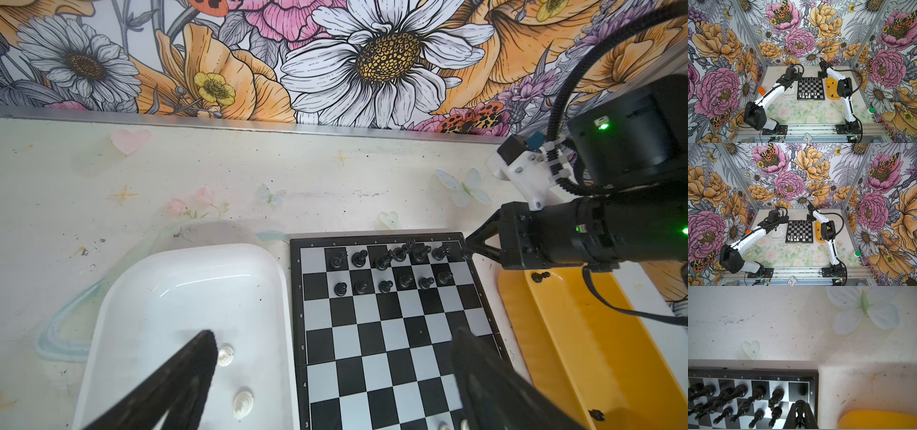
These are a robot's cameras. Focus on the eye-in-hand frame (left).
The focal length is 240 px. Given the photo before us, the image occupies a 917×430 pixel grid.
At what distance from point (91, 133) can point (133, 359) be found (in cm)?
32.4

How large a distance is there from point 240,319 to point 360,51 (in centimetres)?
40.0

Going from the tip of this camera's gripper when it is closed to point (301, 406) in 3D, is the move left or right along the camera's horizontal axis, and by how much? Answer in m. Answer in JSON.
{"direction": "left", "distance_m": 0.035}

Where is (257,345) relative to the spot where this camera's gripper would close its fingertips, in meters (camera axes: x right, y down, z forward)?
(-0.090, 0.100, 0.186)

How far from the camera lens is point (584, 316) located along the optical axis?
0.385m

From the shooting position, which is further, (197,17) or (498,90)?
(498,90)

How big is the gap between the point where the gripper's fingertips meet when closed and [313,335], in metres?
0.214

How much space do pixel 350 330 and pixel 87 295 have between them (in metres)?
0.303

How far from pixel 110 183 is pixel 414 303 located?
17.61 inches

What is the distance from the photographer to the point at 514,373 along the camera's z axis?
69 millimetres

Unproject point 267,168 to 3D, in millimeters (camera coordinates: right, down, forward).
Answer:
(-115, -60, 402)

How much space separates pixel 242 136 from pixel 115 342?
1.019 ft

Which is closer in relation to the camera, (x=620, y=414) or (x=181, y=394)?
(x=181, y=394)

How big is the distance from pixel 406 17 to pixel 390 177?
0.229 meters

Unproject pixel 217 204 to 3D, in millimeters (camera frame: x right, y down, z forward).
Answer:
(-173, -4, 356)

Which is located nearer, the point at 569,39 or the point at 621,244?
the point at 621,244

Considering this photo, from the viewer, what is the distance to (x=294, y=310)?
11.63 inches

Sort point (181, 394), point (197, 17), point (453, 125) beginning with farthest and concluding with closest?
point (453, 125), point (197, 17), point (181, 394)

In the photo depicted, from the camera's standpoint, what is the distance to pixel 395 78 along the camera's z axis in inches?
17.13

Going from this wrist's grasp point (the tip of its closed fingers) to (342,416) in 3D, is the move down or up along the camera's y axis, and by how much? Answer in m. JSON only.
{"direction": "down", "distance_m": 0.156}

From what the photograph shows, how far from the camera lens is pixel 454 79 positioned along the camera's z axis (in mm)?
454

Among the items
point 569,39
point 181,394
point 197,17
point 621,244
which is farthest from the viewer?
point 569,39

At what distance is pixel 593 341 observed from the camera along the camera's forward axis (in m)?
0.372

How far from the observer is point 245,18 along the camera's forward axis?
1.080 feet

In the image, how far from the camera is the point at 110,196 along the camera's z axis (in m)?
0.330

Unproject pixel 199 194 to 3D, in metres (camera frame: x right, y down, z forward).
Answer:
(-0.202, -0.017, 0.357)

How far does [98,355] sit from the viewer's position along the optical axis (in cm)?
20.4
